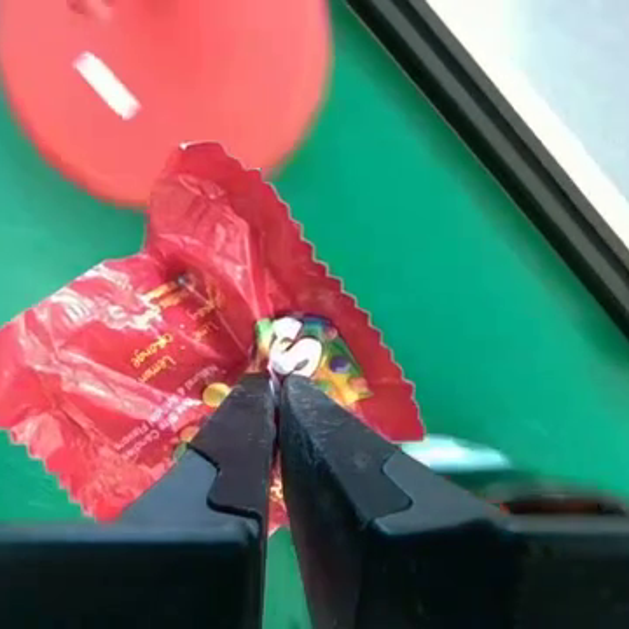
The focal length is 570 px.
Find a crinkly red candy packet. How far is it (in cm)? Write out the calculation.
Position in the image: (103, 374)
Opposite edges: (80, 504), (326, 268)
Apparent span = √((326 - 80)² + (504 - 268)²) = 341 px
Physical span ≈ 6.4 cm
Depth = focal length × physical span / apparent span = 570 × 6.4 / 341 = 10.7 cm
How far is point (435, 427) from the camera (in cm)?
29.1
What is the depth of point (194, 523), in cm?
5.8
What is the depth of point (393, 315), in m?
0.29
